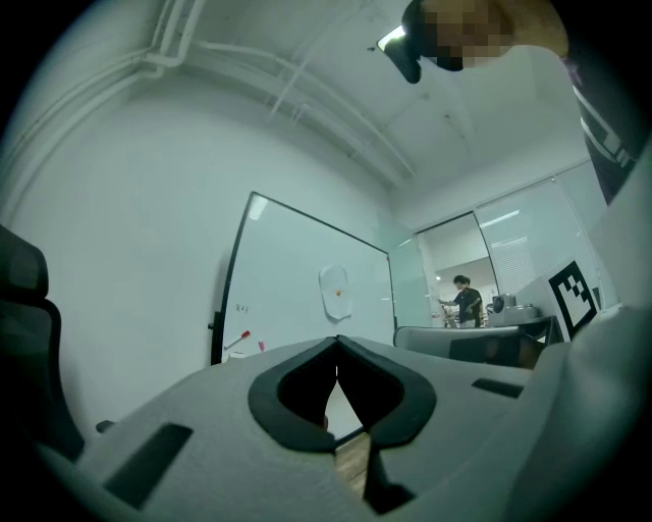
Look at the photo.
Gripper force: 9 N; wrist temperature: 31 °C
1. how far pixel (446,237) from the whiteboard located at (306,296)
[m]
2.57
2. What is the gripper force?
9 N
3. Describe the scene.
A fisheye view looks past a black gripper in a white room with pipes along the ceiling. A large whiteboard with red markers stands against the wall, with part of a black chair at the left. On the right, a person in dark clothes stands beyond a glass partition, a black-and-white marker tag is nearby, and part of another person with a blurred face shows at the top.
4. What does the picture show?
A wide-angle view past a black gripper of an office-like room with a whiteboard, a glass partition and people.
